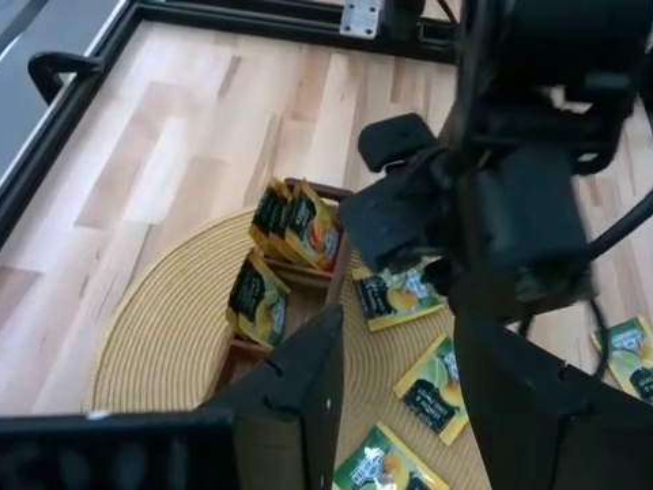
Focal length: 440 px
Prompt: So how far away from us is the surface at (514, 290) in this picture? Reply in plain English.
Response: Along the camera's viewing axis, the surface at (514, 290) is 7.6 inches out.

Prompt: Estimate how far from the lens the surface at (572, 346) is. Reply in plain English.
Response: Along the camera's viewing axis, the surface at (572, 346) is 16.0 inches out.

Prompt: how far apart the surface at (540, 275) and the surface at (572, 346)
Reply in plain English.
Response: The distance separating the surface at (540, 275) and the surface at (572, 346) is roughly 11.0 inches.

